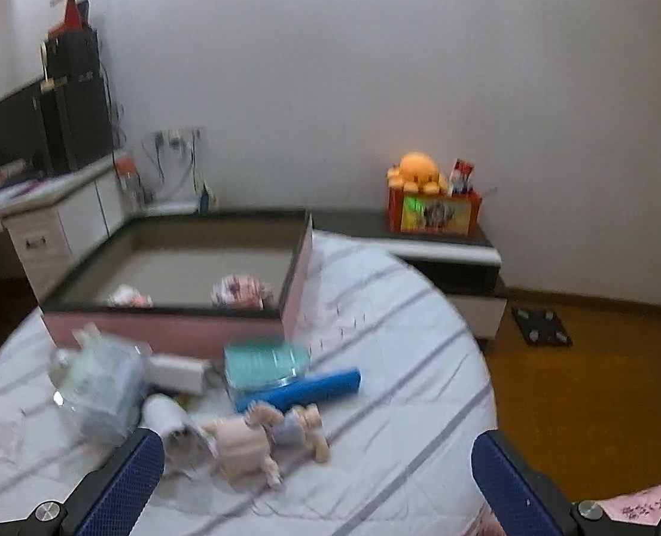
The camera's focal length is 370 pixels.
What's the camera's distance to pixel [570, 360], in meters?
1.295 m.

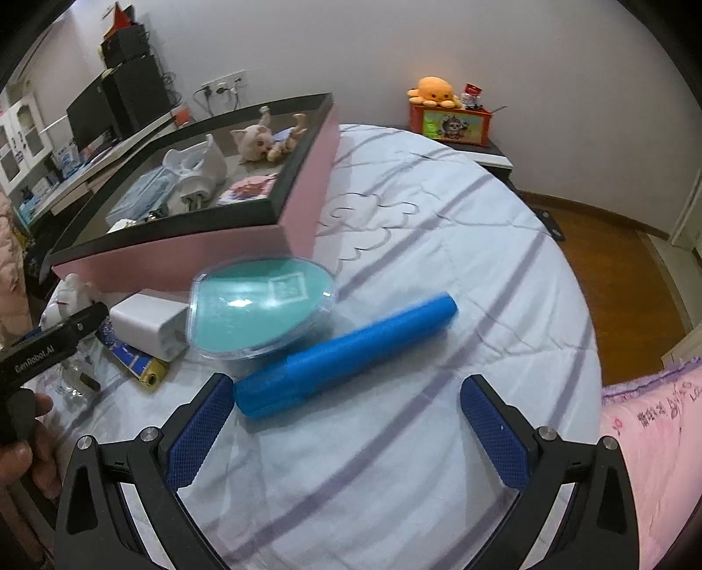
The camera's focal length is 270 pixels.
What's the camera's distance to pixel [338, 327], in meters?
0.133 m.

